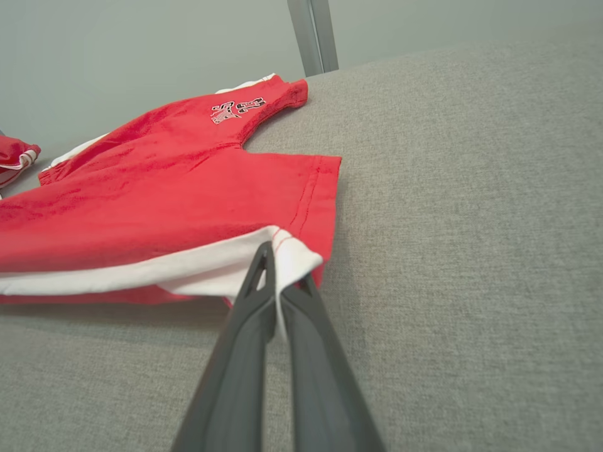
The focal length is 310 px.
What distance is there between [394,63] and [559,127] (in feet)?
0.54

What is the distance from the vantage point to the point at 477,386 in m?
0.12

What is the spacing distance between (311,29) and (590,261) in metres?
0.58

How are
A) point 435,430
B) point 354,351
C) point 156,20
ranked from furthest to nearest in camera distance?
1. point 156,20
2. point 354,351
3. point 435,430

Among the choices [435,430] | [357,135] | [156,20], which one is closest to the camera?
[435,430]

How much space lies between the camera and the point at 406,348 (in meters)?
0.13

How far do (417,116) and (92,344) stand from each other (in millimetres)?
260

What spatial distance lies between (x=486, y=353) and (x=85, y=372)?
0.20 metres

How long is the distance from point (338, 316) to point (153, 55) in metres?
0.68

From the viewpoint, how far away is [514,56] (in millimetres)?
263

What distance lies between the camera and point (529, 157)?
7.14 inches

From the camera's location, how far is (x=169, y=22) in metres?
0.55

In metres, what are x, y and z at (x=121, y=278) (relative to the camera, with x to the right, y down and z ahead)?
(-0.088, 0.026, 0.141)

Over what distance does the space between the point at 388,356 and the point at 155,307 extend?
12.8cm

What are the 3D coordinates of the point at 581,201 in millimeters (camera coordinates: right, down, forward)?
(133, -12, 157)

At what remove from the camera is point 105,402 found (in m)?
0.14

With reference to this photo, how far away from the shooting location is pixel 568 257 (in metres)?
0.14

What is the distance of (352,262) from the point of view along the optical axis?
0.529 feet

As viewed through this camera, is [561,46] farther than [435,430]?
Yes

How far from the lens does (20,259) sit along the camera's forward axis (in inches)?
6.05

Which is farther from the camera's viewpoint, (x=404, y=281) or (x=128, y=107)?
(x=128, y=107)

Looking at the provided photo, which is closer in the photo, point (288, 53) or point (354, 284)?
point (354, 284)

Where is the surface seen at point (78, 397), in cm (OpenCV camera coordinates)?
(-11.9, 9.2, 14.9)
